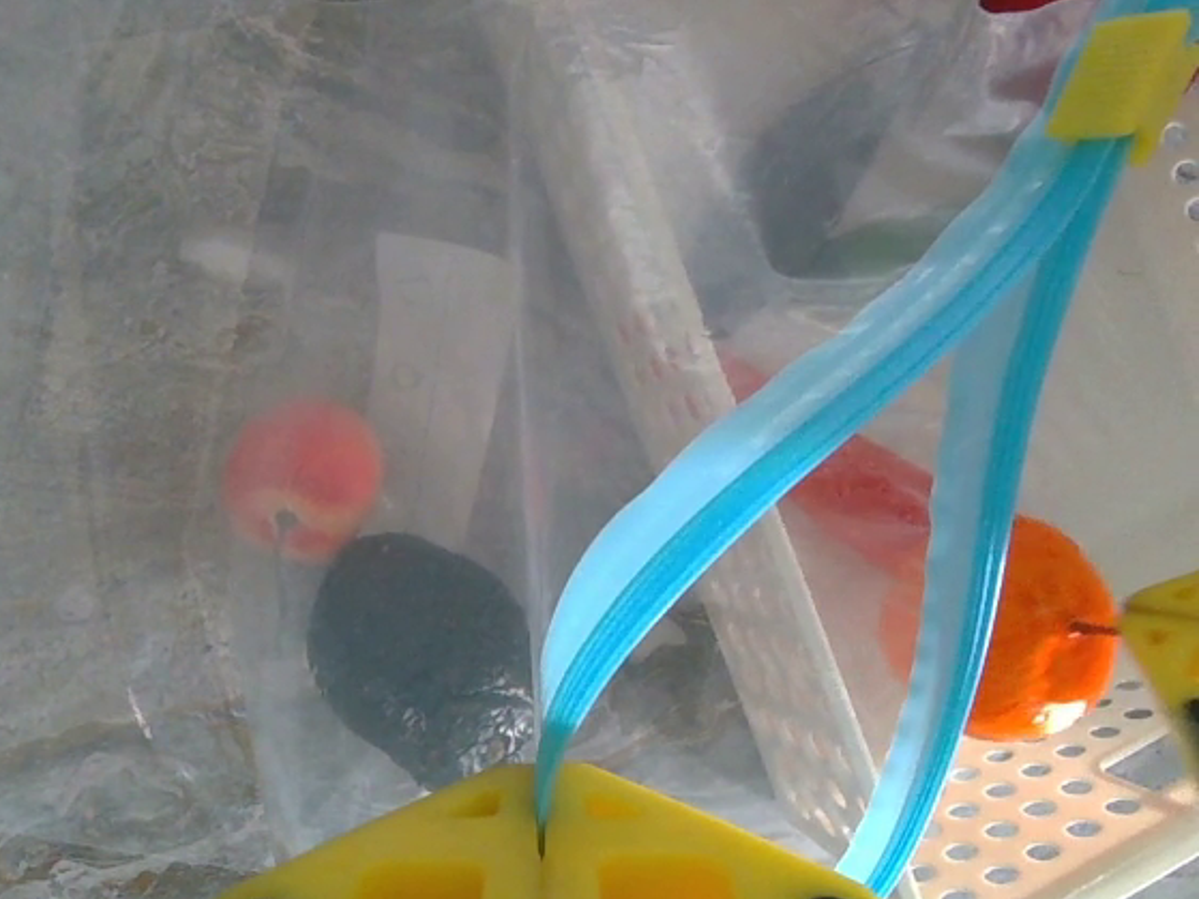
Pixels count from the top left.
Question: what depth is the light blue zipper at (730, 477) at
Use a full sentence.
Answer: From where the picture was taken, the light blue zipper at (730, 477) is about 8 cm away.

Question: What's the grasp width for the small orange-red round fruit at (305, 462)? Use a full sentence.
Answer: The width of the small orange-red round fruit at (305, 462) is 5 cm.

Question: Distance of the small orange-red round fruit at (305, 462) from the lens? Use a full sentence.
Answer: The camera is separated from the small orange-red round fruit at (305, 462) by 26 cm.

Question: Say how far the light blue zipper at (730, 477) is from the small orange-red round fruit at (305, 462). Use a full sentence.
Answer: The distance from the light blue zipper at (730, 477) to the small orange-red round fruit at (305, 462) is 20 cm.

